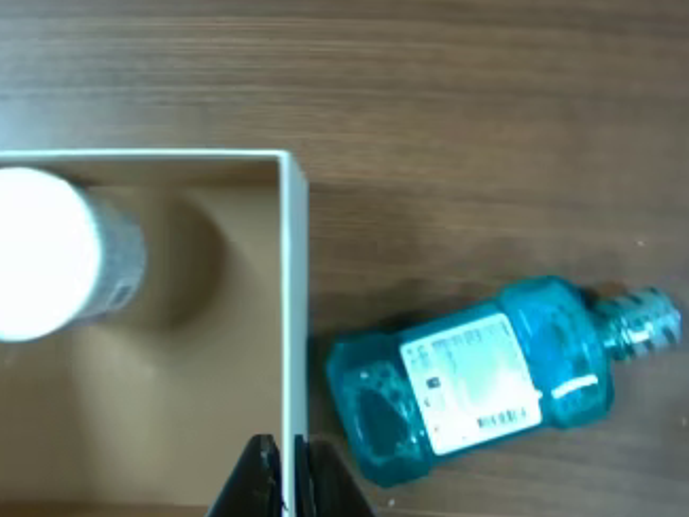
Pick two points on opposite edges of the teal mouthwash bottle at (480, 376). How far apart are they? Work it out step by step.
Physical size ≈ 17.6 cm
Edge pixels: (342, 419), (680, 314)
Apparent size = sqrt((680 - 342)^2 + (419 - 314)^2) = 354 px
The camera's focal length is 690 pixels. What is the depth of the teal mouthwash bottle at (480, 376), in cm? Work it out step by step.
Depth = focal length * physical size / apparent size = 690 * 17.6 / 354 = 34.3 cm
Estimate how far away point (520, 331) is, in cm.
33.4
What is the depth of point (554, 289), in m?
0.347
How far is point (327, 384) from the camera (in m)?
0.380
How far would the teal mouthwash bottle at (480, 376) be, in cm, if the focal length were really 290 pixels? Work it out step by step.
Depth = focal length * physical size / apparent size = 290 * 17.6 / 354 = 14.4 cm
